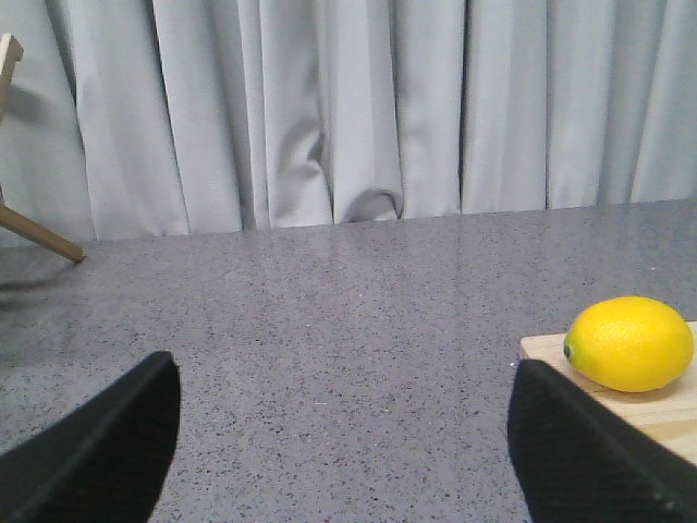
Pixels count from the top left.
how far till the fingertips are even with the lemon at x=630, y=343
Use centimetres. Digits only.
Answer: 20.9
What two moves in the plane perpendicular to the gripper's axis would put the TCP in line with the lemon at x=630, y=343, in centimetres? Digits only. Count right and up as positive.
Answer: 18.7, -11.6
